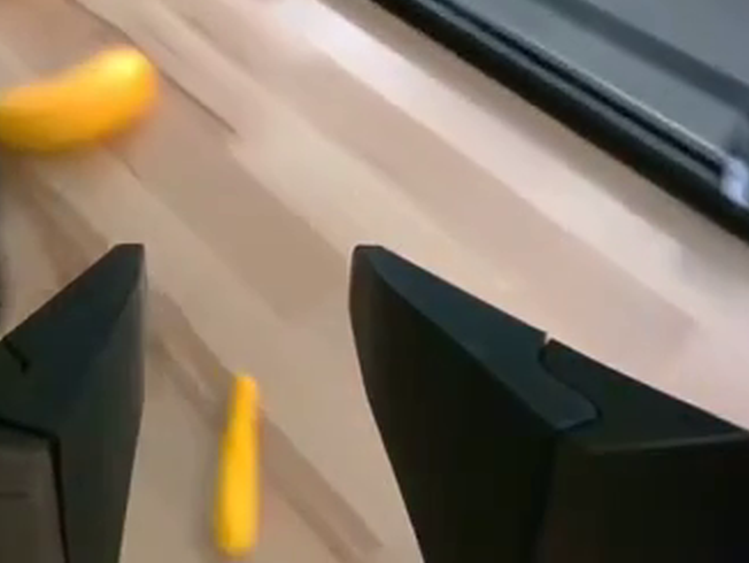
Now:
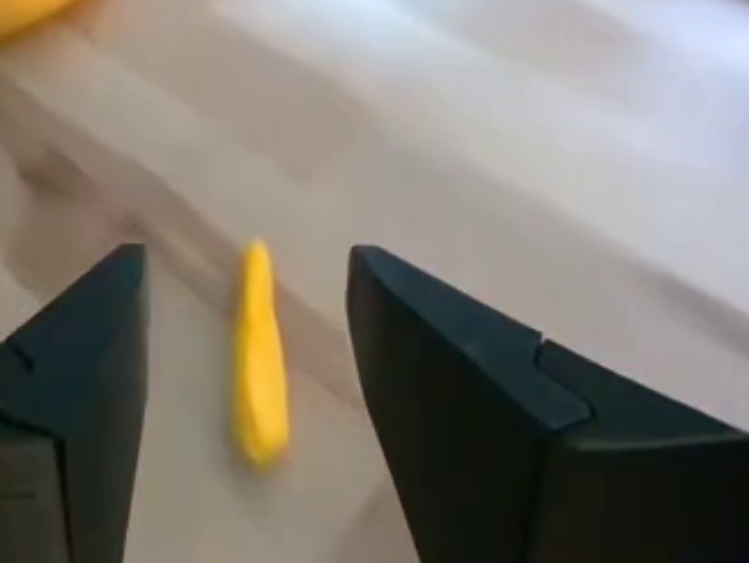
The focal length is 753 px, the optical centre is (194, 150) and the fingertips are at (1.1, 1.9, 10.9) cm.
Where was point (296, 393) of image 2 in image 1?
[263, 503]
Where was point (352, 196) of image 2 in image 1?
[325, 337]
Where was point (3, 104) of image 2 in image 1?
[51, 212]
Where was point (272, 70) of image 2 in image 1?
[274, 218]
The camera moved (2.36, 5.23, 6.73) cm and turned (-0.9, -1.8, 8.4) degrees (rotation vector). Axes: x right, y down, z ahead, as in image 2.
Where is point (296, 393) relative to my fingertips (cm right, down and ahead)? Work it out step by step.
Match in image 1: (263, 503)
Lens distortion: small
Without the rotation = (263, 503) rotated by (0.9, 1.8, -8.4) degrees = (336, 475)
Parallax in y = 475 − 393 = 82 px
Pixels from centre = 475 − 150 = 325 px
Depth = (focal length × move down − pixels from centre × move ahead) ÷ parallax = (753 × 5.23 − 325 × 6.73) ÷ 82 = (3938.19 − 2187.25) ÷ 82 = 1750.94 ÷ 82 = 21.4 cm
Right of the camera = (x − centre x) × depth ÷ focal length = (296 − 194) × 21.4 ÷ 753 = 2.9 cm
Down from the camera = (y − centre y) × depth ÷ focal length = (393 − 150) × 21.4 ÷ 753 = 6.9 cm
From the fingertips = (right, down, depth) − fingertips = (2.9, 6.9, 21.4) − (1.1, 1.9, 10.9) = (1.8, 5.0, 10.5) cm
If I closed now, would that point be between the fingertips? no
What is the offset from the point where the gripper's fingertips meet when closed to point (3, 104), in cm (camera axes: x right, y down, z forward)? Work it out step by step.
Match in image 1: (51, 212)
Lens distortion: small
Without the rotation = (51, 212) rotated by (0.9, 1.8, -8.4) degrees = (85, 218)
Parallax in y = 218 − 104 = 114 px
Pixels from centre = 218 − 150 = 68 px
Depth = (focal length × move down − pixels from centre × move ahead) ÷ parallax = (753 × 5.23 − 68 × 6.73) ÷ 114 = (3938.19 − 457.64) ÷ 114 = 3480.55 ÷ 114 = 30.5 cm
Right of the camera = (x − centre x) × depth ÷ focal length = (3 − 194) × 30.5 ÷ 753 = -7.7 cm
Down from the camera = (y − centre y) × depth ÷ focal length = (104 − 150) × 30.5 ÷ 753 = -1.9 cm
From the fingertips = (right, down, depth) − fingertips = (-7.7, -1.9, 30.5) − (1.1, 1.9, 10.9) = (-8.8, -3.8, 19.6) cm
If I closed now, would that point be between the fingertips? no
